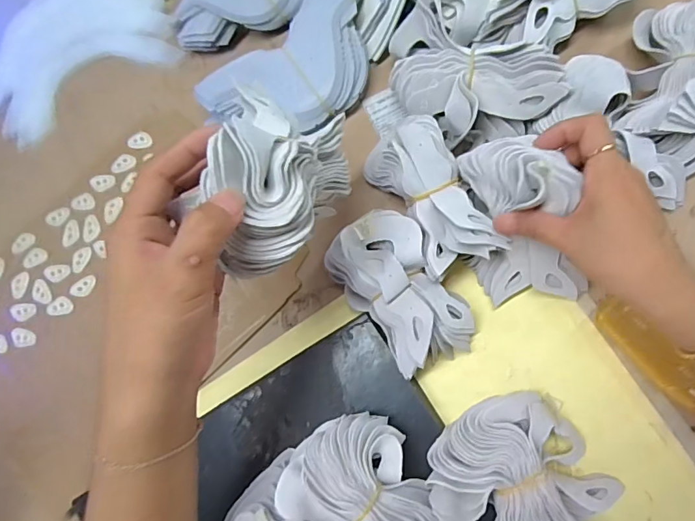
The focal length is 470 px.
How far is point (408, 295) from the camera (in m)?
0.347
